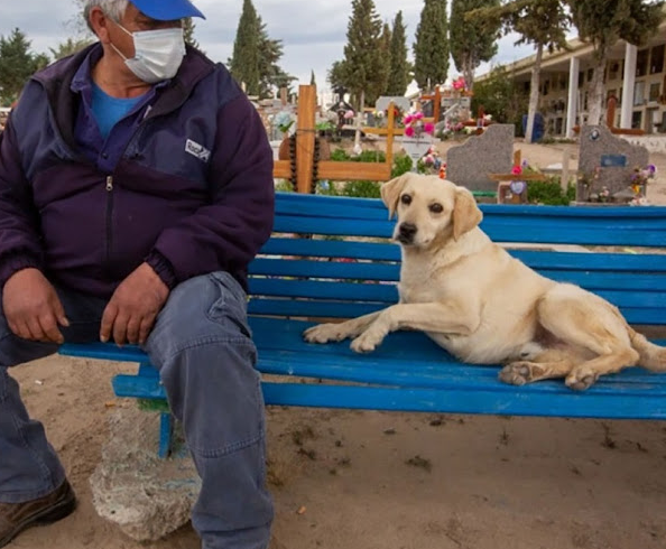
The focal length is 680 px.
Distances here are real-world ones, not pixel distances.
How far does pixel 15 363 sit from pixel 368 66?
4113cm

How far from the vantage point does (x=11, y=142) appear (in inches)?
99.8

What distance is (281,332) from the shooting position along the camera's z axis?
3.02m

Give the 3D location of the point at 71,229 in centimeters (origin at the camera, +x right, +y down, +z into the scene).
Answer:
(-92, -16, 240)

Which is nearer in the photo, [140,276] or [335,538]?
[140,276]

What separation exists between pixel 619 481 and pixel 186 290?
2.11 meters

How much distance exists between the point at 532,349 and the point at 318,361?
0.98 m

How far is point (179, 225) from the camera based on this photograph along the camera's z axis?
2316 millimetres

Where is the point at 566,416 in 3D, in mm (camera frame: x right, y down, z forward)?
(787, 478, 2295)

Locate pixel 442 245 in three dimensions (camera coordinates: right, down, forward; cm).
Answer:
(48, -13, 297)

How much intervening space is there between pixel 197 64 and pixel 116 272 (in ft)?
2.74

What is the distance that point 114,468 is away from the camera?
8.88ft

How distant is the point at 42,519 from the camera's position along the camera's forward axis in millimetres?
2533

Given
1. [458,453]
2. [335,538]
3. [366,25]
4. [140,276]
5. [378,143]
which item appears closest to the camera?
[140,276]

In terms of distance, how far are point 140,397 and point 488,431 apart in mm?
1917

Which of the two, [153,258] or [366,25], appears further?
[366,25]

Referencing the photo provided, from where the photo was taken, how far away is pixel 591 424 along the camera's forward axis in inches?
142

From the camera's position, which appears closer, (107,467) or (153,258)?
(153,258)

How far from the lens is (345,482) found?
297 cm

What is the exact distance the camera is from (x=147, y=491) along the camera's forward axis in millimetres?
2557

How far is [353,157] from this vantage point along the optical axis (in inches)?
698

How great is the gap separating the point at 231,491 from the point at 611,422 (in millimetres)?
2362

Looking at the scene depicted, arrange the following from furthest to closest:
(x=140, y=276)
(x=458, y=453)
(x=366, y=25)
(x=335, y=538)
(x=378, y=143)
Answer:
(x=366, y=25), (x=378, y=143), (x=458, y=453), (x=335, y=538), (x=140, y=276)
